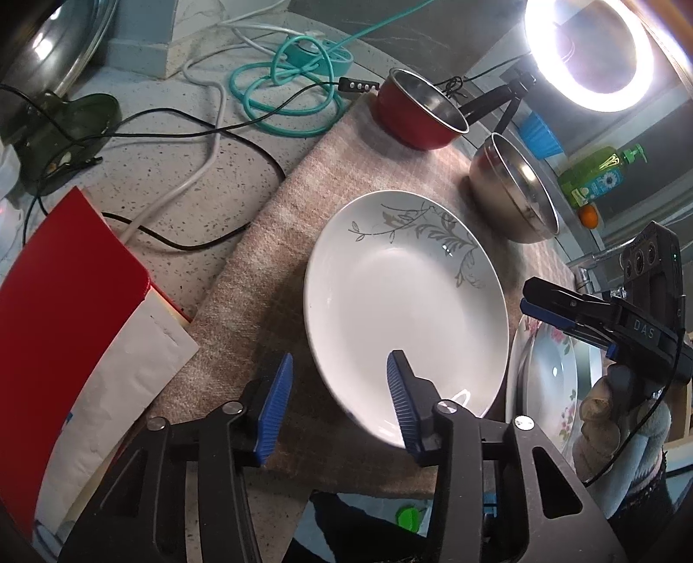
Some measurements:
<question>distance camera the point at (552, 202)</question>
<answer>0.460m.</answer>
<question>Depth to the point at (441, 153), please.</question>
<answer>0.294m.</answer>
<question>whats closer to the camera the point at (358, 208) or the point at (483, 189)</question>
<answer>The point at (358, 208).</answer>
